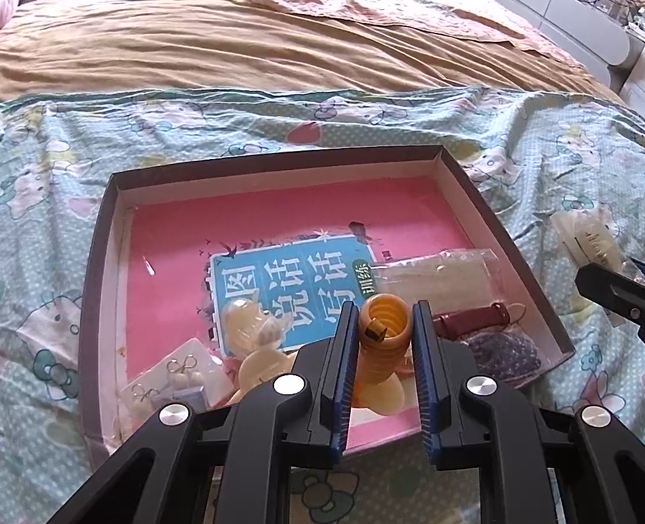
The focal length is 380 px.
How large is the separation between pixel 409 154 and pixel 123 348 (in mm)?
289

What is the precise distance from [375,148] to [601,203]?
28.3cm

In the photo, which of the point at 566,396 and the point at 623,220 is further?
the point at 623,220

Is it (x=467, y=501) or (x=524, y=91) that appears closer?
(x=467, y=501)

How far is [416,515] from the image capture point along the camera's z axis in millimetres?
180

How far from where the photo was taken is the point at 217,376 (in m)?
0.21

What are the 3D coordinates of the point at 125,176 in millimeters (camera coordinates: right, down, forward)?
(-163, -64, 272)

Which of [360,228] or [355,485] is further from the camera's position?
[360,228]

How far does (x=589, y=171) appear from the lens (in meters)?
0.39

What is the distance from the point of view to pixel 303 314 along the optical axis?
25.4cm

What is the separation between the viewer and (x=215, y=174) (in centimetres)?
29.8

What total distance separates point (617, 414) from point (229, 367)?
28.7 centimetres

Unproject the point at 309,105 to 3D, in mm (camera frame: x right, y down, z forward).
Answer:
(-19, -178, 404)

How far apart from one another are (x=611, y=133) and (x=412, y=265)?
1.754 ft

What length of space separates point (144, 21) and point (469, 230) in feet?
2.29

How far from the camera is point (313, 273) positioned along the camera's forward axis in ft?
0.89

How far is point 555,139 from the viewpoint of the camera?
431 millimetres

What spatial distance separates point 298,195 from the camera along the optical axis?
0.32 meters

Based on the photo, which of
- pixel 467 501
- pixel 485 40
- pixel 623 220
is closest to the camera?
pixel 467 501

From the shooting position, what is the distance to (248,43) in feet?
1.64

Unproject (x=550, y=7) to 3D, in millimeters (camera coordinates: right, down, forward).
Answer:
(1109, -1281, 1308)

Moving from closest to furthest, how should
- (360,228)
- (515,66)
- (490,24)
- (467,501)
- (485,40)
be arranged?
(467,501) → (360,228) → (515,66) → (485,40) → (490,24)
